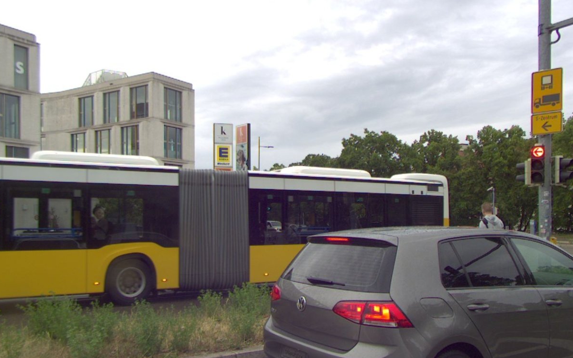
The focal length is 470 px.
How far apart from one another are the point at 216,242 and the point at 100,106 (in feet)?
155

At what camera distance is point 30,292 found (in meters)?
8.52

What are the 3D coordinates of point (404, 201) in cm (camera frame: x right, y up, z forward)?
(346, -65, 1408)

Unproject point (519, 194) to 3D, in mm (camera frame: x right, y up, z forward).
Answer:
(29112, -2004, 60959)

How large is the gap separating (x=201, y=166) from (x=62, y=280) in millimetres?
3692

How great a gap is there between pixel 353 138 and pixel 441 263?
65.2m

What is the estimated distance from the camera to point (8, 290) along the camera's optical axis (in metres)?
8.35

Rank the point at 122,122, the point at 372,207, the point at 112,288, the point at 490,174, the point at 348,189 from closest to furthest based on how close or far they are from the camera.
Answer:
the point at 112,288 → the point at 348,189 → the point at 372,207 → the point at 122,122 → the point at 490,174

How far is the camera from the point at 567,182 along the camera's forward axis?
50.5m

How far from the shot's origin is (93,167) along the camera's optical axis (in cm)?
929

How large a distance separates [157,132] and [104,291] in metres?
40.3

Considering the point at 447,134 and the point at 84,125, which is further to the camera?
the point at 447,134

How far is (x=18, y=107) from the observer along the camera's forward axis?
3728 cm

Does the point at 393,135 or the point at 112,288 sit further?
the point at 393,135

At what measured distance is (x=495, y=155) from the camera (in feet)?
185

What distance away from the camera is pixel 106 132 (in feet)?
172

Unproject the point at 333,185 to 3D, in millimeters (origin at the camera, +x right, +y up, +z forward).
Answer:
(1205, -175, 12263)

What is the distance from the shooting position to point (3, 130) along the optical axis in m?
39.4

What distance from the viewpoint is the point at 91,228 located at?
9.20 metres

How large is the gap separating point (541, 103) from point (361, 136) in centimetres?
5454

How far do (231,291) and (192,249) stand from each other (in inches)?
107

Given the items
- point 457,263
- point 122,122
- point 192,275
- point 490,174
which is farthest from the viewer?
point 490,174

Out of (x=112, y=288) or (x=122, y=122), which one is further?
(x=122, y=122)
